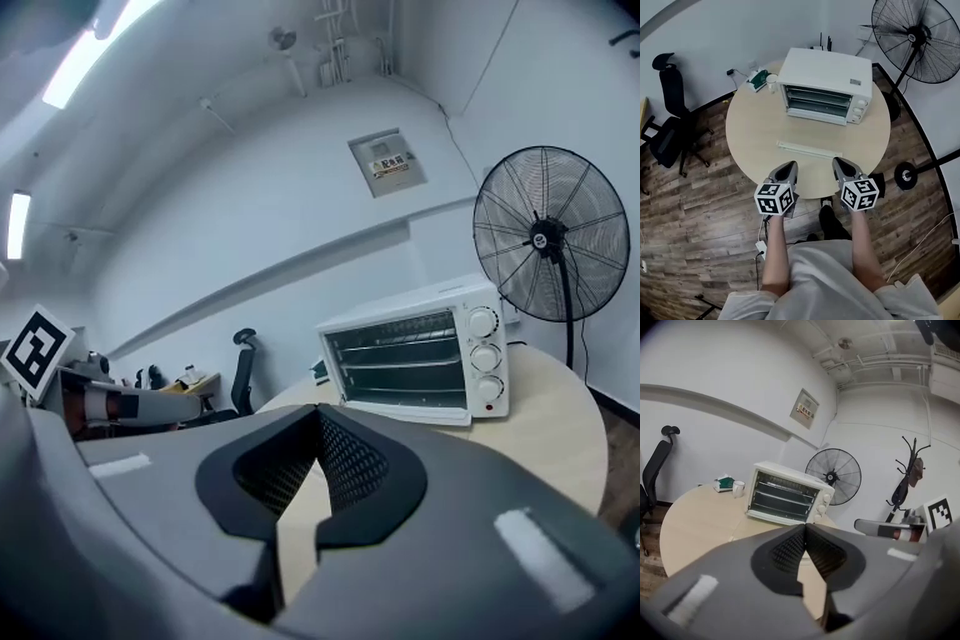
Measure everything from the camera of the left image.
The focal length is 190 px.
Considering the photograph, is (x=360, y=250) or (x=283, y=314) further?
(x=283, y=314)

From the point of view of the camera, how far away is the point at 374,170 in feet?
3.825

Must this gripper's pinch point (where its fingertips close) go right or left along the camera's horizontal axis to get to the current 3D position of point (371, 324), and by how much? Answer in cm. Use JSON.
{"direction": "right", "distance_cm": 11.7}

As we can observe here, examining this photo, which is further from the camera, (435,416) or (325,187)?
(325,187)

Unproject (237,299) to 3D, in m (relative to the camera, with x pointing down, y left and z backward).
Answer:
(-0.187, 0.748, -1.641)

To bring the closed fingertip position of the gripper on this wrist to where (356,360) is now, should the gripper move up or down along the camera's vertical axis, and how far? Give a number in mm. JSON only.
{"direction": "down", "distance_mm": 58}

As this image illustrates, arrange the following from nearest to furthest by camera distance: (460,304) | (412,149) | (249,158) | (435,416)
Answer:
(460,304) → (435,416) → (412,149) → (249,158)

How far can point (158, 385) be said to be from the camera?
1.964 m

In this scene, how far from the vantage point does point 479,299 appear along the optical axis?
9.55 inches

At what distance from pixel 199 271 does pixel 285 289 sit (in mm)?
851

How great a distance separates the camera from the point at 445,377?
361 mm

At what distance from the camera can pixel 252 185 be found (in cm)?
133.7

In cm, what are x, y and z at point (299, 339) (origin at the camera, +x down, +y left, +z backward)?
(16.3, 17.3, -157.3)

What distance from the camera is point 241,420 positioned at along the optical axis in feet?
0.270

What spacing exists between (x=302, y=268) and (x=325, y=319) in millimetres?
457

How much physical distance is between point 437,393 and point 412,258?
47.35 inches

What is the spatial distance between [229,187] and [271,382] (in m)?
1.820

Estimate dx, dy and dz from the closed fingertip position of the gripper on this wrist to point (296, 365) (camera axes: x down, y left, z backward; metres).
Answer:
(0.346, 0.193, -1.502)

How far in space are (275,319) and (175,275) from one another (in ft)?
3.843

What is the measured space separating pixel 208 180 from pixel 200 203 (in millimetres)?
237

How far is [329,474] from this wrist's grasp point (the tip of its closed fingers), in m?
0.042

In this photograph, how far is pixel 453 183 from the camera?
1.047 m

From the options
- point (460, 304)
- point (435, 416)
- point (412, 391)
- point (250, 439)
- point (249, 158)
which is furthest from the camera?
point (249, 158)

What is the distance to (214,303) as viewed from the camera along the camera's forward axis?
170.0cm

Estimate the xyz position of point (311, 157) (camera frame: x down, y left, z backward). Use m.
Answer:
(-1.290, 0.064, -1.215)

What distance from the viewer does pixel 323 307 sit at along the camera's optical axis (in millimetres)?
1499

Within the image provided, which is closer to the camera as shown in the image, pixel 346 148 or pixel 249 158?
pixel 346 148
